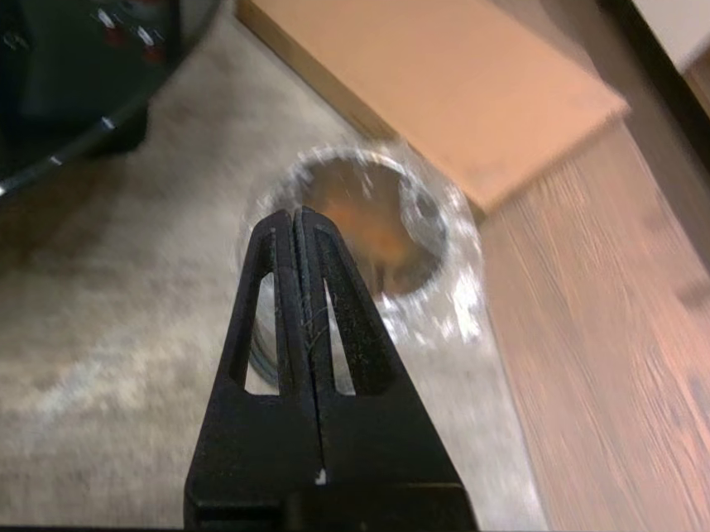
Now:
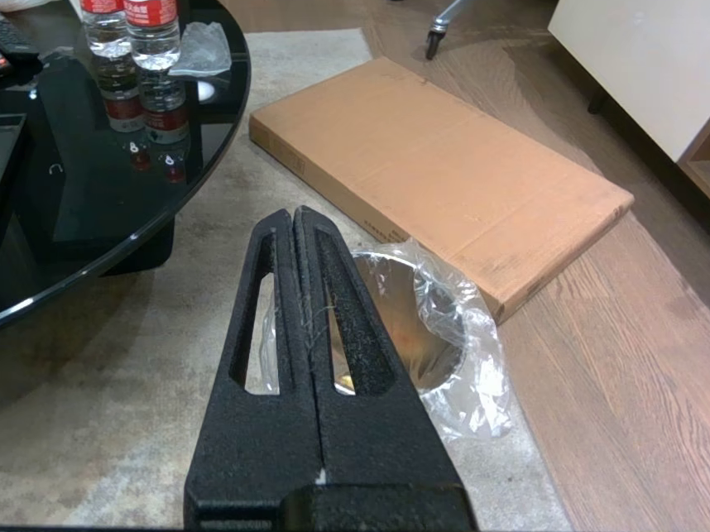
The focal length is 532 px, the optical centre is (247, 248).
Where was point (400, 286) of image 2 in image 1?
[386, 189]
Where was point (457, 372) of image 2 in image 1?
[435, 282]
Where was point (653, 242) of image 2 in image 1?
[637, 152]
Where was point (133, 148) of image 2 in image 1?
[104, 18]
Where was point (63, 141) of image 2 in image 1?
[23, 6]
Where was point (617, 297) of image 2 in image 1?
[594, 206]
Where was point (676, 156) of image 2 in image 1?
[679, 63]
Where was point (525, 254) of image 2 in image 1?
[511, 158]
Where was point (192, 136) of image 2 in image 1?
[170, 9]
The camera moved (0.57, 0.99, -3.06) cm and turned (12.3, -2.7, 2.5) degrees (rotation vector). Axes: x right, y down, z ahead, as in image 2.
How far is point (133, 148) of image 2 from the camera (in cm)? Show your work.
Same point in image 1: (104, 18)
Lens distortion: small
With the camera's turn undone = (104, 18) rotated by (-12.3, 2.7, -2.5) degrees = (132, 151)
Disparity in y = 151 - 148 = 3 px, too small to triangulate
Estimated depth ≈ 60.8 cm
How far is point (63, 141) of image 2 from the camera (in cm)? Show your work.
Same point in image 1: (23, 6)
Lens distortion: small
With the camera's turn undone = (23, 6) rotated by (-12.3, 2.7, -2.5) degrees = (59, 145)
Disparity in x = 59 - 63 = -4 px, too small to triangulate
Estimated depth ≈ 61.3 cm
